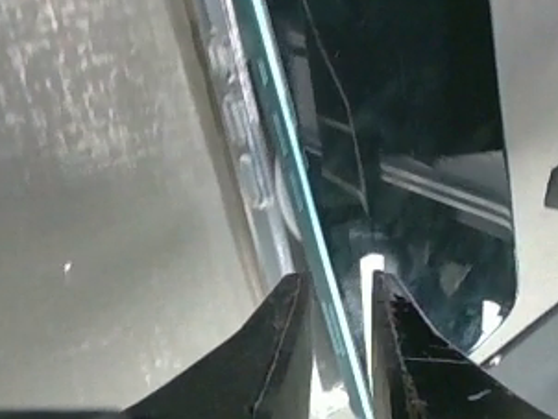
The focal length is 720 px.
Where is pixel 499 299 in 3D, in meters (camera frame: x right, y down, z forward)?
(0.069, 0.028, 0.221)

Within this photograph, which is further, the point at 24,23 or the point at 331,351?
the point at 331,351

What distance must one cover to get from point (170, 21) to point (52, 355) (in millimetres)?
71

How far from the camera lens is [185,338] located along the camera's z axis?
0.169 metres

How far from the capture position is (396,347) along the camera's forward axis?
0.330 ft

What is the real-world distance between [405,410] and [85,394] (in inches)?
3.65

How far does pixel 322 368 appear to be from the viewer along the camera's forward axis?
0.653 feet

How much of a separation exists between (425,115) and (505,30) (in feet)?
0.207

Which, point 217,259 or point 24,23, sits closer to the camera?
point 24,23

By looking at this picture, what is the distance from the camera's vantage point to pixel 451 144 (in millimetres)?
186

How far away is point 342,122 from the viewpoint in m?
0.160

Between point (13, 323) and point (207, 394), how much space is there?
0.229 feet

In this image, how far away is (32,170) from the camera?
0.136 metres

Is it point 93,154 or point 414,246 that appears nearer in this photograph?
point 93,154

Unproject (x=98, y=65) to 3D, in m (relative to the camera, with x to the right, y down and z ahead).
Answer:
(-0.034, -0.027, 0.138)

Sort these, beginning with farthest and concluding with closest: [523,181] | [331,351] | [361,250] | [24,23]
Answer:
[523,181] > [331,351] > [361,250] > [24,23]

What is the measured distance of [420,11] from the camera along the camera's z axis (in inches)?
6.54

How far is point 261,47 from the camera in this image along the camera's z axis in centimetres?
14.4

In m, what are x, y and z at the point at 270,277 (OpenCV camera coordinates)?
(-0.002, 0.017, 0.181)

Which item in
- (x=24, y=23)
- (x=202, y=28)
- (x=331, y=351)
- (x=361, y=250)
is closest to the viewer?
(x=24, y=23)

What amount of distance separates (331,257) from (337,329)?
24mm

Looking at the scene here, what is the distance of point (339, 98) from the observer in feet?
0.515

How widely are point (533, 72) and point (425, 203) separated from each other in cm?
8.1
